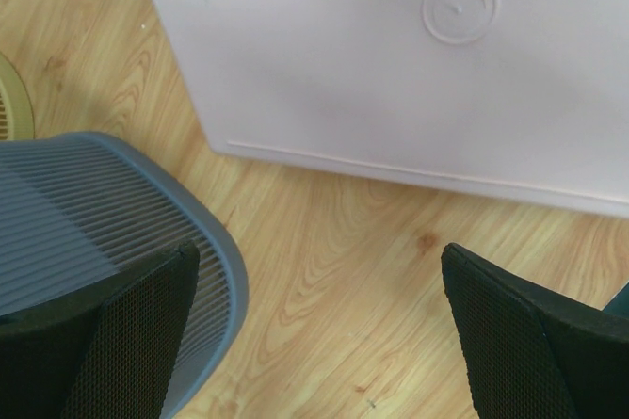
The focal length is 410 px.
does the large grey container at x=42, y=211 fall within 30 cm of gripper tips Yes
